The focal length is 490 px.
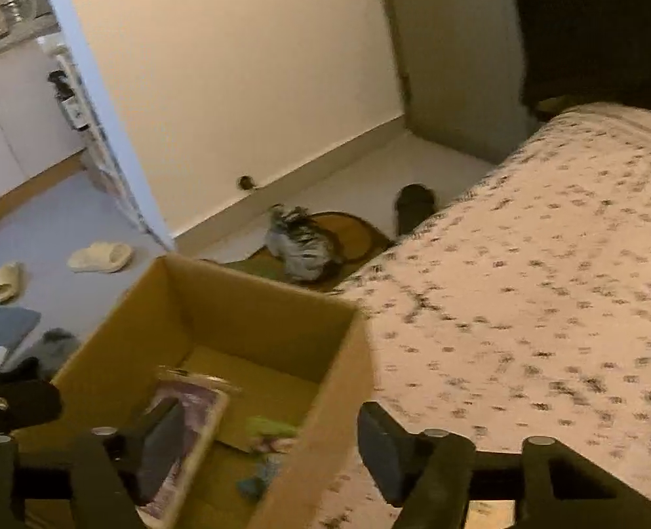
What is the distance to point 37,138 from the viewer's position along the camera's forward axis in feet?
6.38

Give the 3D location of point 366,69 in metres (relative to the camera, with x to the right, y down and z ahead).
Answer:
(0.139, -0.614, 1.467)

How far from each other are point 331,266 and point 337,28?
746 millimetres

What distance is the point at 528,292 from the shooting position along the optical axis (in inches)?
14.53

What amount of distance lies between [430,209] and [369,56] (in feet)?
1.96

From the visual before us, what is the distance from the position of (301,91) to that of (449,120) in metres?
0.48

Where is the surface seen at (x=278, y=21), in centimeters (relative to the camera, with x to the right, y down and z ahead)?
(-11.3, -66.7, 122.4)

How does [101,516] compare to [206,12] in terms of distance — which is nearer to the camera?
[101,516]

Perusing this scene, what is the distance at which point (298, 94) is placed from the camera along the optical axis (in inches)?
53.43

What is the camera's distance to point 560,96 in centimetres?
64.4

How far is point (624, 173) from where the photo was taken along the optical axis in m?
0.44

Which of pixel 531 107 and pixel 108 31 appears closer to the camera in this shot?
pixel 531 107

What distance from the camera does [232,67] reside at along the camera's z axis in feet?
3.95

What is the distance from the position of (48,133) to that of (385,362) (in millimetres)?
2200

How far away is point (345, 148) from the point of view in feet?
4.99

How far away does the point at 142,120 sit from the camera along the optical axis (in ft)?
3.65

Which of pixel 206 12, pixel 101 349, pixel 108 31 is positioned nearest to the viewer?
pixel 101 349
